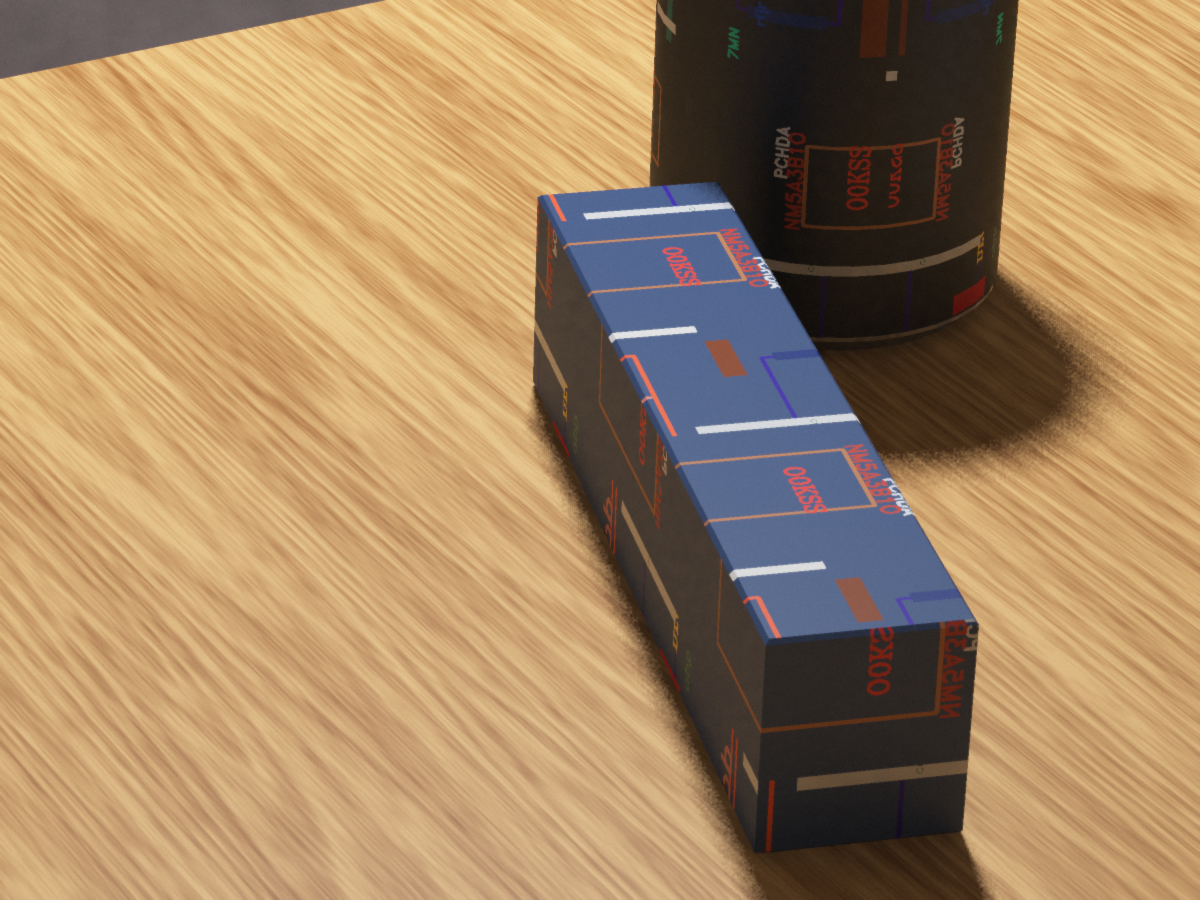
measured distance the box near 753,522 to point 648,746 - 46 mm.
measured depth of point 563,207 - 913 mm.
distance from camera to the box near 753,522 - 805 mm.
